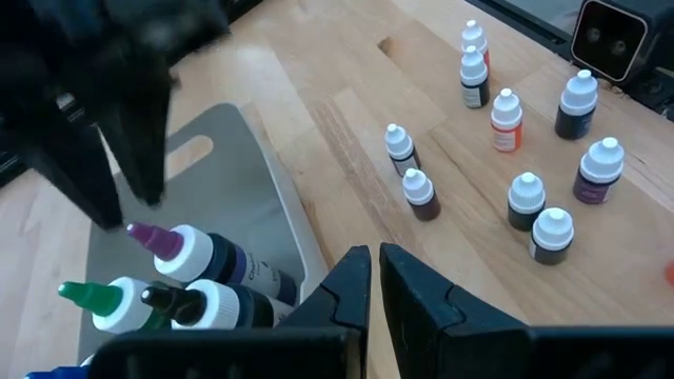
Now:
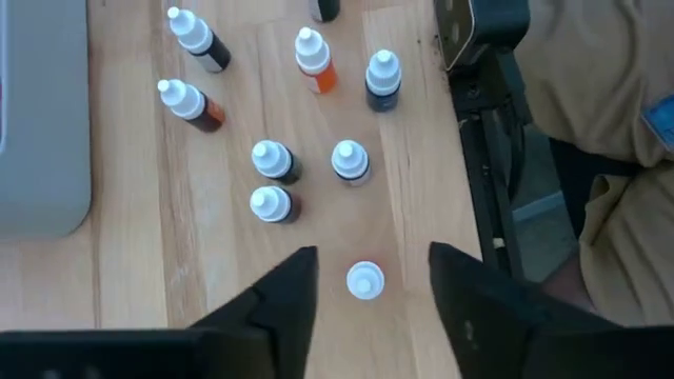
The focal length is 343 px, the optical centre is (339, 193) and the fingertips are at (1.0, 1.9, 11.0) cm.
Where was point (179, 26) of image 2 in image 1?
[394, 137]
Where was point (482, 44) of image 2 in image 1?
[655, 35]
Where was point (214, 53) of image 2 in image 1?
[414, 155]
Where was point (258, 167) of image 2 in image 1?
[514, 207]
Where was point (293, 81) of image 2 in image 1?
[484, 154]
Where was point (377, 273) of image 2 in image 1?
out of view
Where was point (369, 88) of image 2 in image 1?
[569, 114]
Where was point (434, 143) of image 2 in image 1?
[653, 137]
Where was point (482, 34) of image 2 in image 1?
[658, 21]
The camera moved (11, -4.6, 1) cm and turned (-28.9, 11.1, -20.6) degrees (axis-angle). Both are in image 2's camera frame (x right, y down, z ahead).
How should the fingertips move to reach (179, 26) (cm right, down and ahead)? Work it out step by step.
Match in image 1: (394, 137)
Lens distortion: small
Without the rotation = (394, 137) rotated by (28.9, -11.1, 20.6) degrees = (387, -51)
Parallax in x = 387 - 179 = 208 px
Pixels from centre = 387 - 339 = 48 px
Depth = (focal length * move right - pixels from centre * move ahead) / parallax = (343 * 11 - 48 * 1) / 208 = (3773 - 48) / 208 = 3725 / 208 = 17.9 cm
Right of the camera ≈ -8.5 cm
Down from the camera ≈ -8.8 cm
Offset = (right, down, depth) - fingertips = (-8.5, -8.8, 17.9) - (1.0, 1.9, 11.0) = (-9.5, -10.7, 6.9) cm
Would closing now pinch that exact spot? no
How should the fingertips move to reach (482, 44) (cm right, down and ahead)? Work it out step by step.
Match in image 1: (655, 35)
Lens distortion: small
Without the rotation = (655, 35) rotated by (28.9, -11.1, 20.6) degrees = (692, -40)
Parallax in x = 692 - 482 = 210 px
Pixels from centre = 692 - 339 = 353 px
Depth = (focal length * move right - pixels from centre * move ahead) / parallax = (343 * 11 - 353 * 1) / 210 = (3773 - 353) / 210 = 3420 / 210 = 16.3 cm
Right of the camera ≈ 6.9 cm
Down from the camera ≈ -7.2 cm
Offset = (right, down, depth) - fingertips = (6.9, -7.2, 16.3) - (1.0, 1.9, 11.0) = (5.9, -9.1, 5.3) cm
Would closing now pinch that exact spot? no
